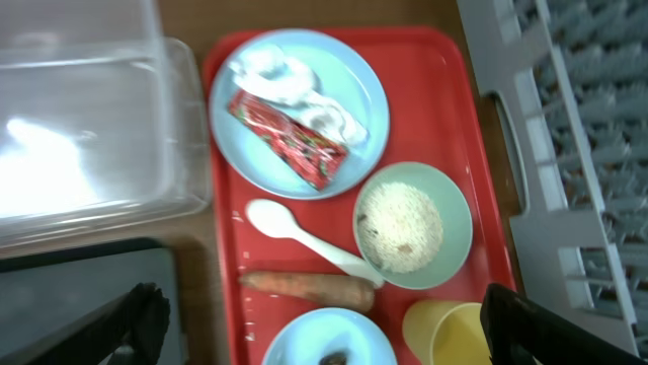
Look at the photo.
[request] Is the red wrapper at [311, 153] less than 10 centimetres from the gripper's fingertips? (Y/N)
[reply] N
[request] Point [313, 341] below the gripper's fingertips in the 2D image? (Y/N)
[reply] Y.
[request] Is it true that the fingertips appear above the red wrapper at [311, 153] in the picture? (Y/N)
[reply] N.
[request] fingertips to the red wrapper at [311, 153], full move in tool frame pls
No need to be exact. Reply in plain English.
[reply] The fingertips will meet the red wrapper at [311, 153] after a gripper-frame move of 1 centimetre to the left, 5 centimetres down and 24 centimetres forward.
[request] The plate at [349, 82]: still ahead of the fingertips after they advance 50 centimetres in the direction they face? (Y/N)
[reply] N
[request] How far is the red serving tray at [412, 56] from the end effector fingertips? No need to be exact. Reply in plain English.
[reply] From the fingertips, the distance to the red serving tray at [412, 56] comes to 37 centimetres.
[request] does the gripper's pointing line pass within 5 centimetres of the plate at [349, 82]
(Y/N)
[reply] Y
